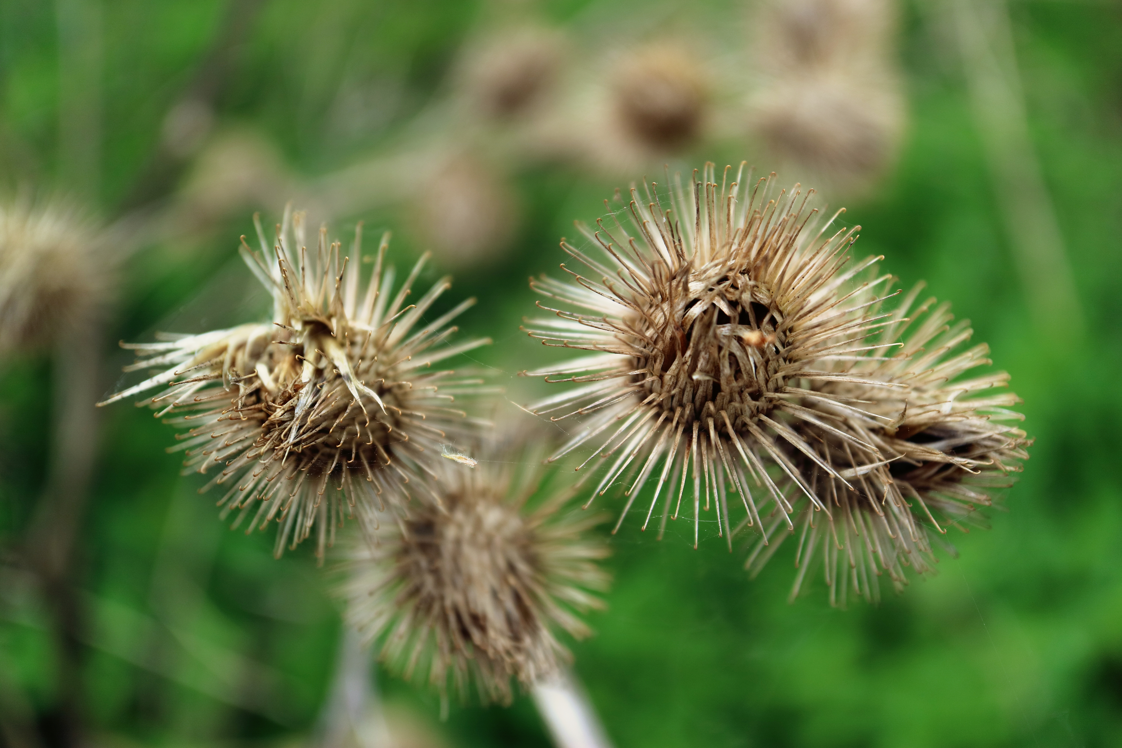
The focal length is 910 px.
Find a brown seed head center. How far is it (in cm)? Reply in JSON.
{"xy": [716, 352], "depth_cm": 7.5}
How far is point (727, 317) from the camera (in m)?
0.077
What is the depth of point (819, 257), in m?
0.079
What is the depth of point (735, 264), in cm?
7.6
